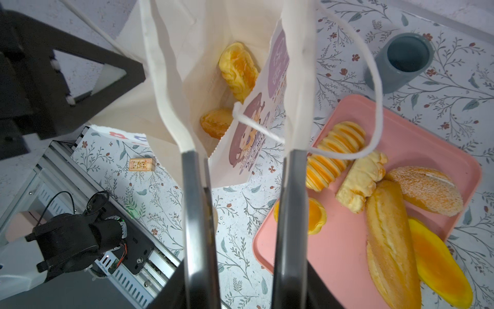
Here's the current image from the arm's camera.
[request] Wiping the photo from its right edge toward its left edge, which gets reached sooner, the pale roll seen at (358,182) or the ridged yellow loaf seen at (238,69)?
[reply] The pale roll.
[request] If the gripper were directly over the long roll seen at (387,240) but should be over the ridged yellow loaf seen at (238,69), which way should it shift to correct the error, left or right?
[reply] Left.
[request] If something were placed exactly halfway between the seeded brown loaf seen at (427,192) and the striped loaf seen at (334,150), would it appear to the left of the seeded brown loaf seen at (427,192)?
[reply] Yes.
[request] Suppose the seeded brown loaf seen at (427,192) was accidentally set down in the striped loaf seen at (334,150)'s spot. To return it, should it go left or right in this view?
[reply] Right.
[request] If you pull the pale roll seen at (358,182) toward the centre of the photo, on which side of it are you, left or right?
[reply] Left.
